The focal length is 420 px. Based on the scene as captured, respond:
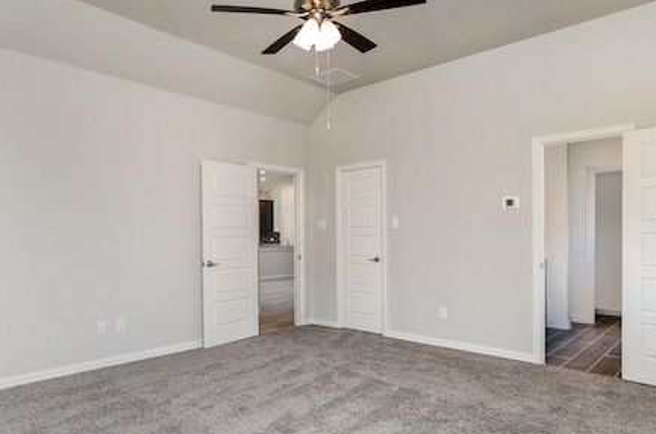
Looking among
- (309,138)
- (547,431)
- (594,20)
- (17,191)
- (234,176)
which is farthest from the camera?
(309,138)

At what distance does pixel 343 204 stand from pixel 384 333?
5.88ft

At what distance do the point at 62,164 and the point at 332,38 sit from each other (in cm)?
274

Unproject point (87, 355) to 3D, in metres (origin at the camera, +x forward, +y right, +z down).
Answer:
(3.80, -2.32, 1.34)

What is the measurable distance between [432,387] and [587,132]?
2693mm

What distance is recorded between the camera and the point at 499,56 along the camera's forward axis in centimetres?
462

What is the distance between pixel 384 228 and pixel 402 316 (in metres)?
1.11

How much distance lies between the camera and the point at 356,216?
5.72 meters

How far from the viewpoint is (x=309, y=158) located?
6.27m

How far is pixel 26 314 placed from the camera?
136 inches

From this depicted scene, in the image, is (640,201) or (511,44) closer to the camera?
(640,201)

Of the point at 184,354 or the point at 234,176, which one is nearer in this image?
the point at 184,354

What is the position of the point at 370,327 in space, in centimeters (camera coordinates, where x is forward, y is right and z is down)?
(549, 53, 144)

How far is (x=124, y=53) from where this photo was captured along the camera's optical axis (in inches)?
154

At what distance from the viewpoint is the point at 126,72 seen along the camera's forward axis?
13.6 feet

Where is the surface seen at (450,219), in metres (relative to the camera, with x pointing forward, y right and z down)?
(4.91, 1.35, 0.04)

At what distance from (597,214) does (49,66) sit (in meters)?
7.65

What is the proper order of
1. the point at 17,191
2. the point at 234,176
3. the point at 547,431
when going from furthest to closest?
the point at 234,176 → the point at 17,191 → the point at 547,431

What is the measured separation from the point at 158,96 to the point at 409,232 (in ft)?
10.7

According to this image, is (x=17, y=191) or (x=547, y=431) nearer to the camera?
(x=547, y=431)

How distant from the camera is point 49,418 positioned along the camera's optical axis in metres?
2.75

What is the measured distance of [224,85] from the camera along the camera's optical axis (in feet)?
15.8

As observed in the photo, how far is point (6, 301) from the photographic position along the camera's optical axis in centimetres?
334
